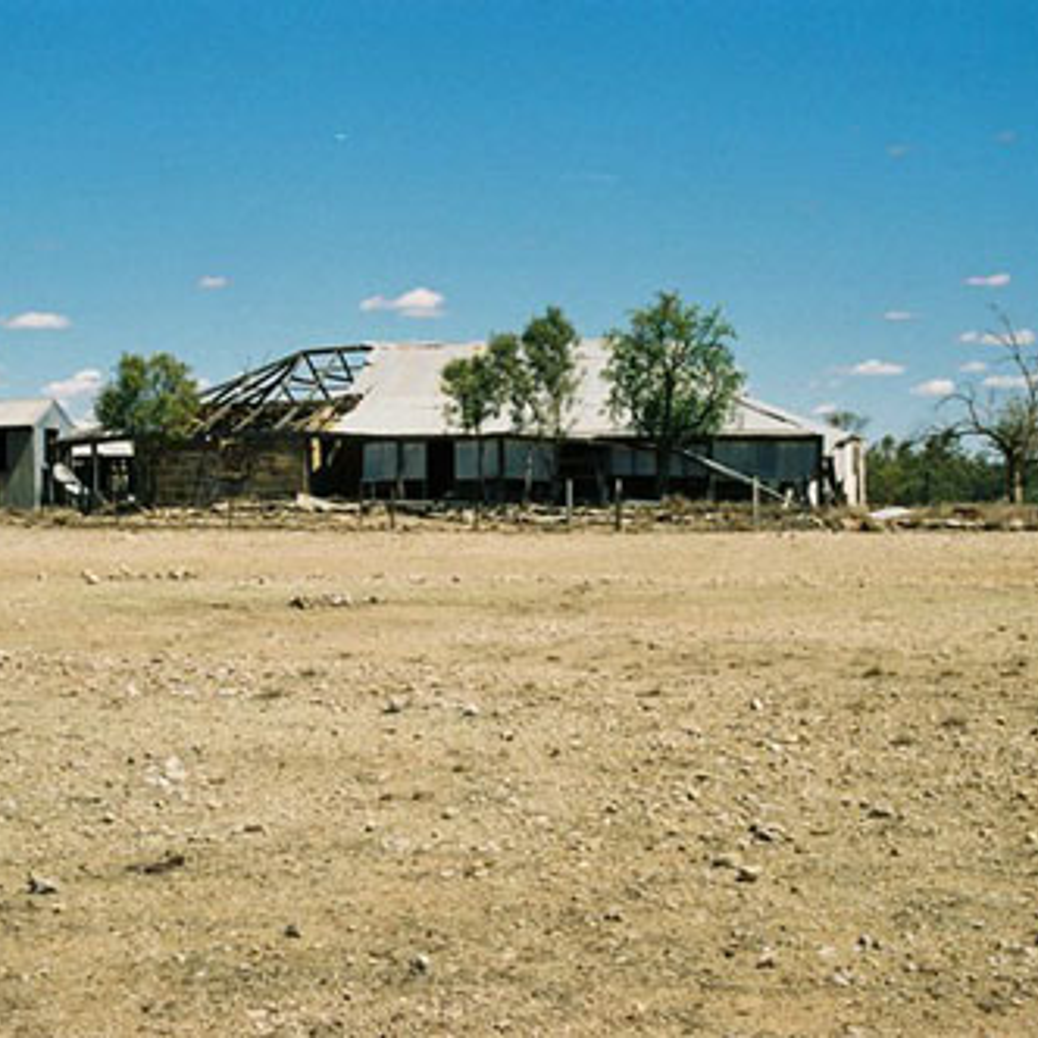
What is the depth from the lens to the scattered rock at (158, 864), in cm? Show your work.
Edge pixels: (138, 873), (184, 854)
Real size across the view ~ 24.1 cm
Size in pixels = sqrt((184 - 138)**2 + (873 - 854)**2) = 50 px
Focal length ~ 1520 px
Depth = focal length * real size / size in pixels = 1520 * 24.1 / 50 = 732.6 cm
